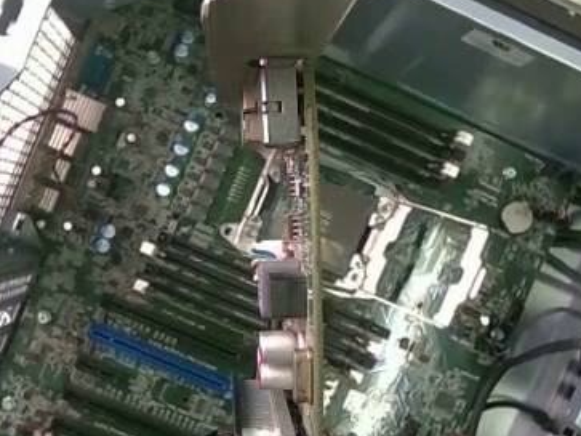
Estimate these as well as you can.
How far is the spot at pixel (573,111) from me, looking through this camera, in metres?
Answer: The camera is 0.307 m from the spot at pixel (573,111).
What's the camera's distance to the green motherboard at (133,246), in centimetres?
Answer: It's 37.9 cm away.
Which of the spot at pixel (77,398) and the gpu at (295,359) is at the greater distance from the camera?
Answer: That would be the spot at pixel (77,398).
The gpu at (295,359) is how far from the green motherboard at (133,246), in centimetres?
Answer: It comes to 26.7 cm.
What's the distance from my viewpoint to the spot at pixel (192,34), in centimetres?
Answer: That's 38.1 cm.
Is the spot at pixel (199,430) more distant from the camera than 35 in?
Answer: no
